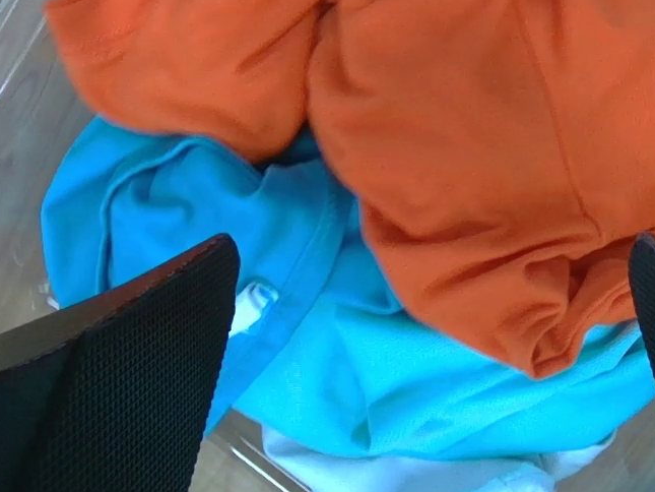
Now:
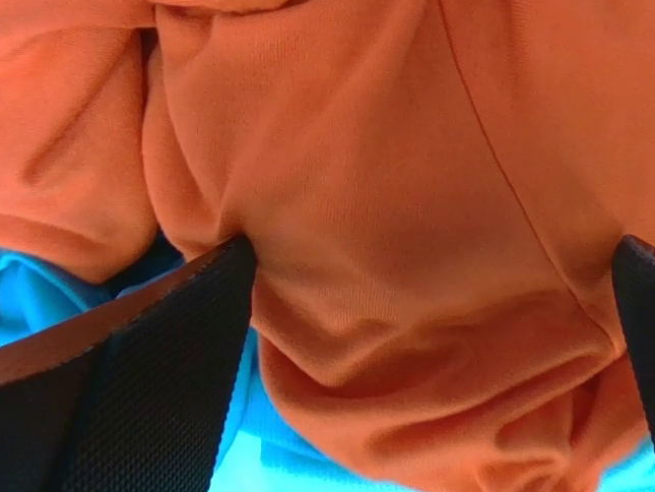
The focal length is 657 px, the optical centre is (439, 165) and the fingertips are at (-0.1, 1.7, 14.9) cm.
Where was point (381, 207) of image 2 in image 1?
[464, 118]
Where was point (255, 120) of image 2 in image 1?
[395, 52]
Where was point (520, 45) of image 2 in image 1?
[561, 33]
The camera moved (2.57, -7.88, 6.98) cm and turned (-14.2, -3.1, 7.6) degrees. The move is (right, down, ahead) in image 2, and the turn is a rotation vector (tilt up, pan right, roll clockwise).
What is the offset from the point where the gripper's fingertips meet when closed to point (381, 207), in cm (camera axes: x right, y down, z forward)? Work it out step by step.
Same point in image 1: (464, 118)
Lens distortion: small
Corrected for the turn = (464, 118) rotated by (14.2, 3.1, -7.6) degrees = (484, -58)
Shift in y = -58 - 207 = -265 px
Pixels from centre = -58 - 165 = -223 px
Depth = (focal length * move down - pixels from centre * move ahead) / shift = (657 * (-7.88) - (-223) * 6.98) / (-265) = (-5177.16 - (-1556.54)) / (-265) = -3620.62 / (-265) = 13.7 cm
Right of the camera = (x - centre x) * depth / focal length = (381 - 439) * 13.7 / 657 = -1.2 cm
Down from the camera = (y - centre y) * depth / focal length = (207 - 165) * 13.7 / 657 = 0.9 cm
Offset = (right, down, depth) - fingertips = (-1.2, 0.9, 13.7) - (-0.1, 1.7, 14.9) = (-1.1, -0.8, -1.2) cm
Would the fingertips close on that exact spot? maybe
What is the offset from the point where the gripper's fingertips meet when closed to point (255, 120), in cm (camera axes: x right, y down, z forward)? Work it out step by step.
Same point in image 1: (395, 52)
Lens distortion: small
Corrected for the turn = (395, 52) rotated by (14.2, 3.1, -7.6) degrees = (402, -121)
Shift in y = -121 - 120 = -241 px
Pixels from centre = -121 - 165 = -286 px
Depth = (focal length * move down - pixels from centre * move ahead) / shift = (657 * (-7.88) - (-286) * 6.98) / (-241) = (-5177.16 - (-1996.28)) / (-241) = -3180.88 / (-241) = 13.2 cm
Right of the camera = (x - centre x) * depth / focal length = (255 - 439) * 13.2 / 657 = -3.7 cm
Down from the camera = (y - centre y) * depth / focal length = (120 - 165) * 13.2 / 657 = -0.9 cm
Offset = (right, down, depth) - fingertips = (-3.7, -0.9, 13.2) - (-0.1, 1.7, 14.9) = (-3.6, -2.6, -1.7) cm
Would the fingertips close on that exact spot? no
